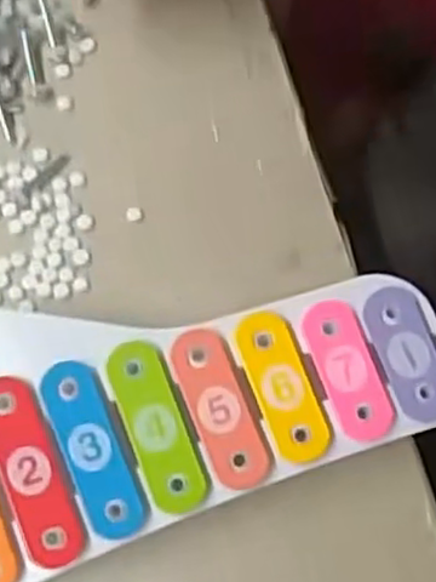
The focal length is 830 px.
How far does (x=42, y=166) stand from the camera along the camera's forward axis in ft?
1.328

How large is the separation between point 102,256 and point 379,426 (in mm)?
152

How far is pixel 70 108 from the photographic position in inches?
16.23

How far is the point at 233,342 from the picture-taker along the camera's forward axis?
34.7cm

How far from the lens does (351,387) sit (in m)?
0.342

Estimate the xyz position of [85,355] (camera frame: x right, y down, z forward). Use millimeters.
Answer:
(-56, 27, 347)

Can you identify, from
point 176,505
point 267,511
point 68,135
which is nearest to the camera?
point 176,505

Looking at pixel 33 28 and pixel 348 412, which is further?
pixel 33 28

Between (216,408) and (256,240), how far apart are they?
0.093m

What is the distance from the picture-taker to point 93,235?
397mm

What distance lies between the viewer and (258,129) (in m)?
0.406

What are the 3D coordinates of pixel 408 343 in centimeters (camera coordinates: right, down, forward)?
(8.0, 2.2, 34.5)

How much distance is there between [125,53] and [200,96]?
0.142 feet

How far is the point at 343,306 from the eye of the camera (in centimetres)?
35.1

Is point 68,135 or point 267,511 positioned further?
point 68,135

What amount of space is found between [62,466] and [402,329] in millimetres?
153

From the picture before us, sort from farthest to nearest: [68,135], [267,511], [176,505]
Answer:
[68,135] > [267,511] > [176,505]

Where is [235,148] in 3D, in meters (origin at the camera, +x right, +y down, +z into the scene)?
(0.009, -0.068, 0.405)

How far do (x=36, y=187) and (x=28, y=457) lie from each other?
13.4cm

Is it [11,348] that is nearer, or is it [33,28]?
[11,348]

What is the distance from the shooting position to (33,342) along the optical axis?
350 mm

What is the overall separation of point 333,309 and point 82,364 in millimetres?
108

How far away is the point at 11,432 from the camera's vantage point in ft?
1.117
